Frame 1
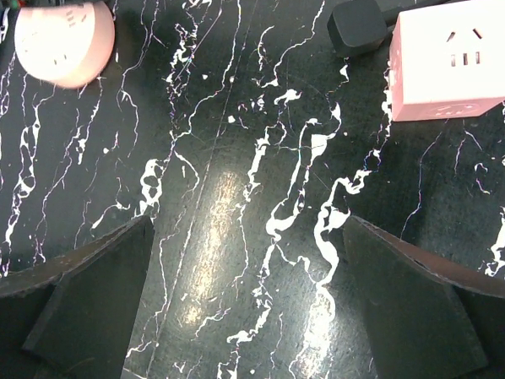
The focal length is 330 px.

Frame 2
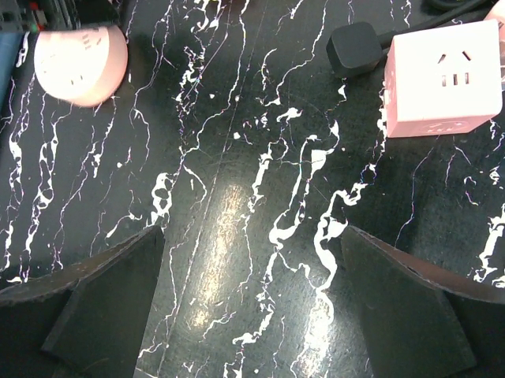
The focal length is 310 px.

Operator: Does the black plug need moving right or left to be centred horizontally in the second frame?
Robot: left
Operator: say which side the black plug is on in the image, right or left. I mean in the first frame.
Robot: right
